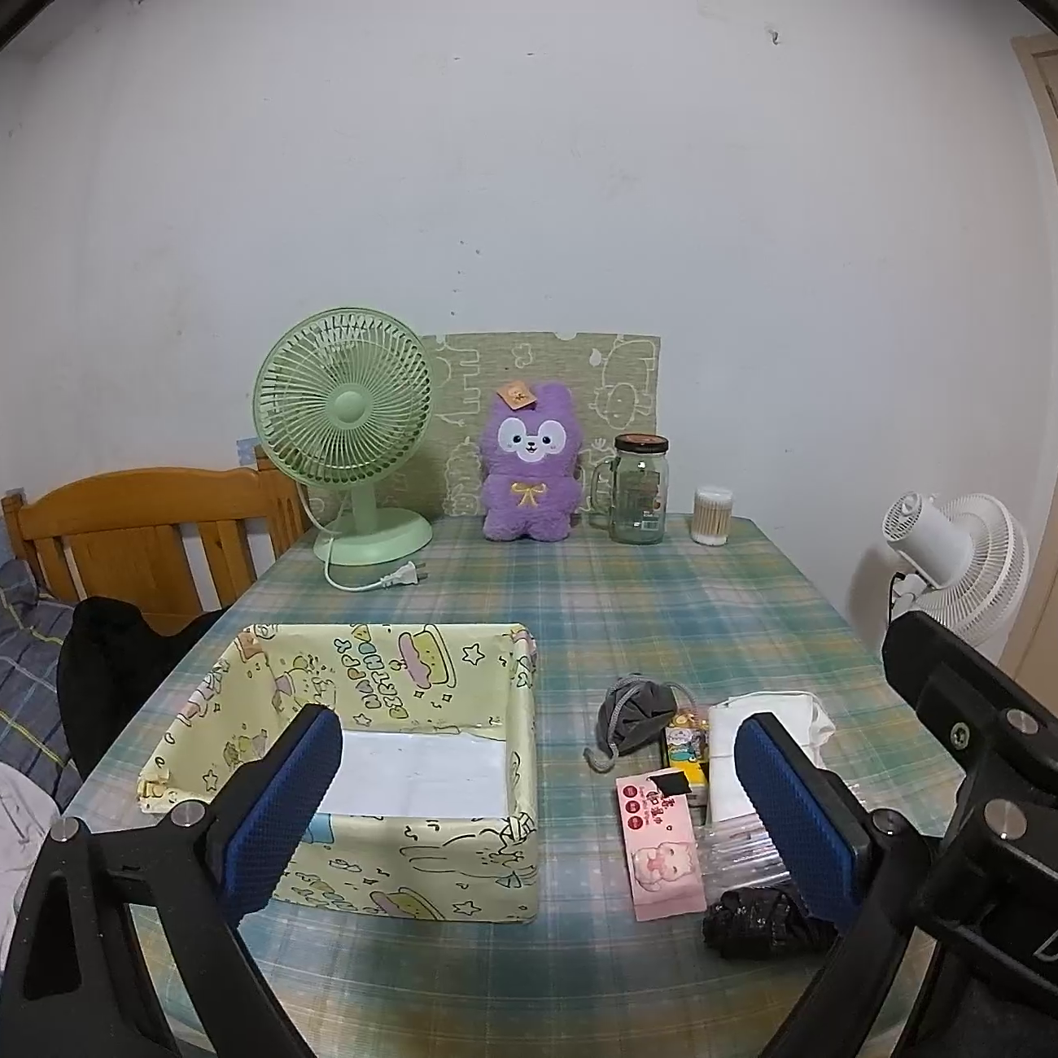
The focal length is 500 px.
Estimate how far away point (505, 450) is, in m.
0.661
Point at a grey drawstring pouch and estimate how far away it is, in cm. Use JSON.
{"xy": [636, 710], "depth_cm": 32.2}
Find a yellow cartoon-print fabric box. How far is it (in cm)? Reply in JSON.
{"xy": [459, 684], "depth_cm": 32.0}
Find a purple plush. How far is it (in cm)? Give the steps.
Location: (531, 490)
Opposite edges: (531, 405), (531, 536)
Size in the image = 536 − 405 = 131 px
Actual size ≈ 18.3 cm
Distance from the camera = focal length × actual size ÷ size in the image = 500 × 18.3 ÷ 131 = 69.8 cm
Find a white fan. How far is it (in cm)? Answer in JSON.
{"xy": [966, 548], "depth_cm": 58.9}
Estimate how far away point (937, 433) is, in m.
0.707
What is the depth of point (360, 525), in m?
0.669
